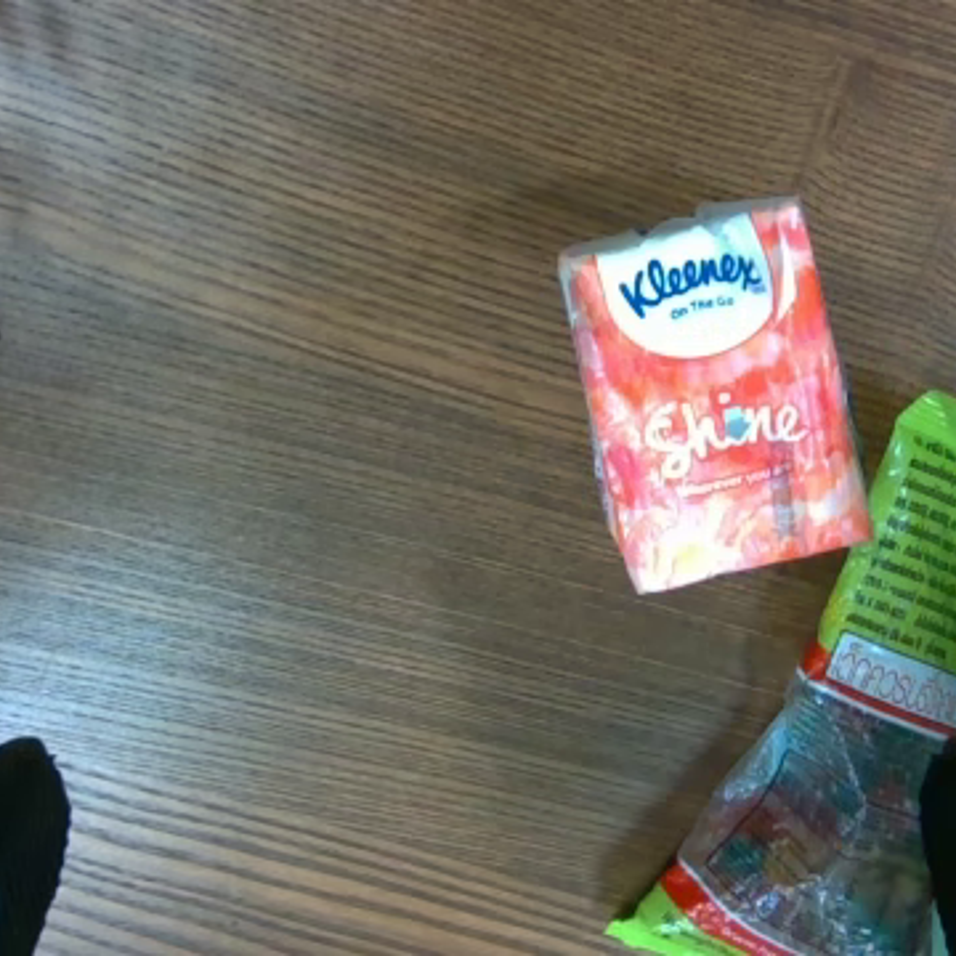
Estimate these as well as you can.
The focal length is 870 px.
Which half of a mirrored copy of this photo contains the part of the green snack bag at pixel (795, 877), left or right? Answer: left
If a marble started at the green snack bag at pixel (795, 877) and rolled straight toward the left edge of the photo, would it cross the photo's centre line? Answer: yes
